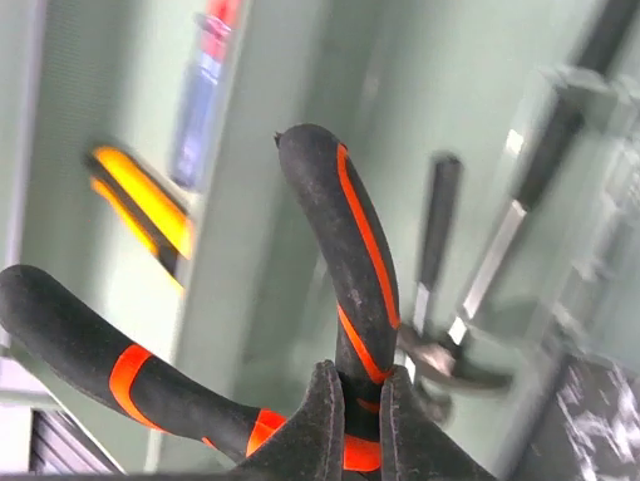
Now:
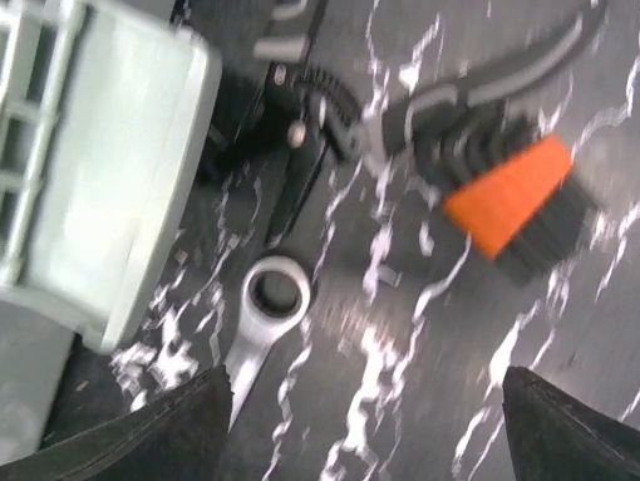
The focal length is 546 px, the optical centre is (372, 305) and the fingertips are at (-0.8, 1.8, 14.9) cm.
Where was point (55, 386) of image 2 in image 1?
[522, 444]
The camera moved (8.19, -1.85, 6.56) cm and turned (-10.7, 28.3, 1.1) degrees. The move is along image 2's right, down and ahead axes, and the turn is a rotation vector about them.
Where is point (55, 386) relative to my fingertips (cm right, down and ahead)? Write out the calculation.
In image 1: (522, 444)
Lens distortion: small
With the camera's turn undone = (522, 444) rotated by (10.7, -28.3, -1.1) degrees = (247, 336)
Disparity in x = 247 − 55 = 192 px
Pixels from centre = 247 − 372 = -125 px
Depth = (focal length × move right − pixels from centre × move ahead) / disparity = (546 × 8.19 − (-125) × 6.56) / 192 = (4471.74 − (-820)) / 192 = 5291.74 / 192 = 27.6 cm
Right of the camera ≈ -16.2 cm
Down from the camera ≈ 4.1 cm
Offset = (right, down, depth) − fingertips = (-16.2, 4.1, 27.6) − (-0.8, 1.8, 14.9) = (-15.4, 2.3, 12.7) cm
Between the fingers? no
